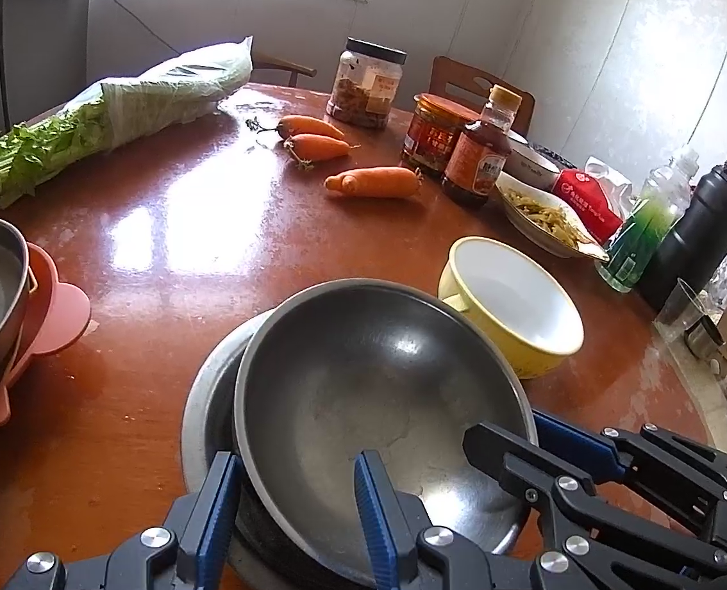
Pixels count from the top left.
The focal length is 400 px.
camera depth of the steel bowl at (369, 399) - 6.2 inches
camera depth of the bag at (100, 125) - 11.2 inches
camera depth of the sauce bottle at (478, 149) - 16.2 inches
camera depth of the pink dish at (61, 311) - 6.0 inches
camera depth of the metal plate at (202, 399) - 4.9 inches
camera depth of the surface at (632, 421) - 11.0 inches
